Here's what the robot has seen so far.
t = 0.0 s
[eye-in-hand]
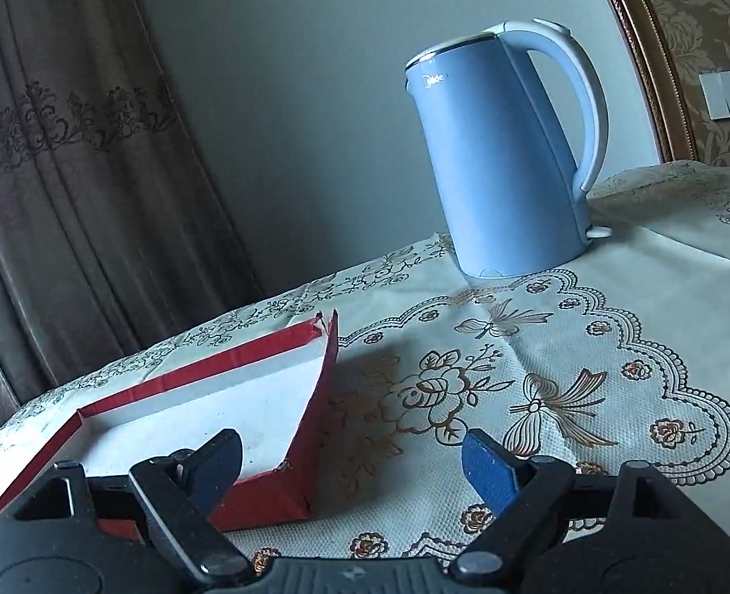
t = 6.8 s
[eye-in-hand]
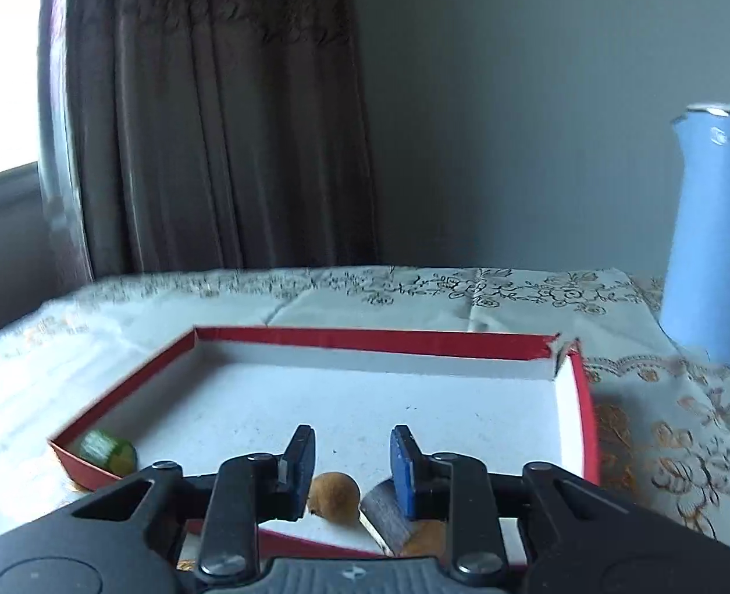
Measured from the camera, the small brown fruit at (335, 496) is 7.6 inches away.
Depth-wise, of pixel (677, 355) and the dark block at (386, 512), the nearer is the dark block at (386, 512).
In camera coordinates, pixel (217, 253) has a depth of 37.5 inches.
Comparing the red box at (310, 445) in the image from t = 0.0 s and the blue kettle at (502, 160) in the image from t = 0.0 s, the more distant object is the blue kettle.
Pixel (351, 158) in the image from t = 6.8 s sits 50.8 inches from the camera.
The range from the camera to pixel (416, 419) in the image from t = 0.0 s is 9.8 inches.
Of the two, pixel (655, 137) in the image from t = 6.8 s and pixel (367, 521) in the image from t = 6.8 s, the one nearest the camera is pixel (367, 521) in the image from t = 6.8 s.
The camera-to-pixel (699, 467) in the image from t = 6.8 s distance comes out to 7.6 inches.
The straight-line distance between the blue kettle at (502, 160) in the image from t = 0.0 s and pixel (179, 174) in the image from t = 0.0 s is 46.4 inches.
